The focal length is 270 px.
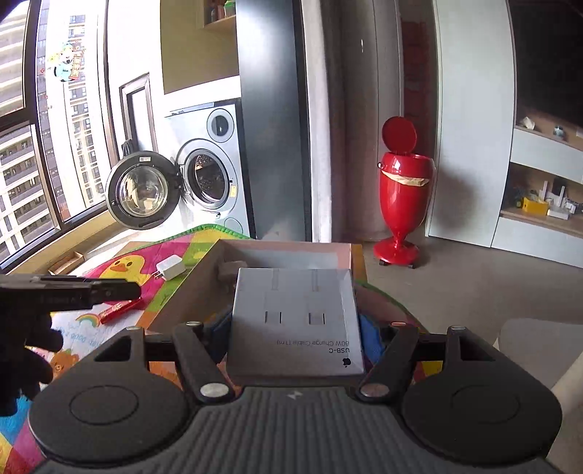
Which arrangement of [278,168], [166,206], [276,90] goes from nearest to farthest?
[276,90], [278,168], [166,206]

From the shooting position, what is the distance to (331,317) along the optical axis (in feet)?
0.384

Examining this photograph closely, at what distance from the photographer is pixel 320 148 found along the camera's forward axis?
1165 mm

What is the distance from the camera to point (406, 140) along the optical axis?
1.204 metres

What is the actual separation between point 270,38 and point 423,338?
1.337 m

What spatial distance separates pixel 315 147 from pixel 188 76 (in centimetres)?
112.5

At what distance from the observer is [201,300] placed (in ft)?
1.132

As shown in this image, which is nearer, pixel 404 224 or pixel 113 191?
pixel 404 224

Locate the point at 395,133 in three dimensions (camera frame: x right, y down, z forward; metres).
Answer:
(0.486, -0.551, 1.196)

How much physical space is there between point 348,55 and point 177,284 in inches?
50.74

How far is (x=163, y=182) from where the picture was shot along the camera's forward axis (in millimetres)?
1554

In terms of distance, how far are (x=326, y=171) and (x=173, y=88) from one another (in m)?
1.183

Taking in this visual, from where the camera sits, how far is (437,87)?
1.176 metres

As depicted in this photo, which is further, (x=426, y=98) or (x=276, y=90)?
(x=426, y=98)

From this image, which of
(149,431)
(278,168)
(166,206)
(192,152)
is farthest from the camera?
(166,206)

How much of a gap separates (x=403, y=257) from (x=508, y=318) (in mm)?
635

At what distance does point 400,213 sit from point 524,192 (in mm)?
1082

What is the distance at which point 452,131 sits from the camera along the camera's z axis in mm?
1224

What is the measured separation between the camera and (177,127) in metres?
1.428

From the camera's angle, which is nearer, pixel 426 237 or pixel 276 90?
pixel 276 90

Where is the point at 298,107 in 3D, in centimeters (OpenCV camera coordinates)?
(0.7, -61.8, 110.6)

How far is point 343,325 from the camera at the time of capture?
0.372 ft

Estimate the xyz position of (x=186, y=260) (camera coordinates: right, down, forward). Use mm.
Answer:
(-206, 28, 479)
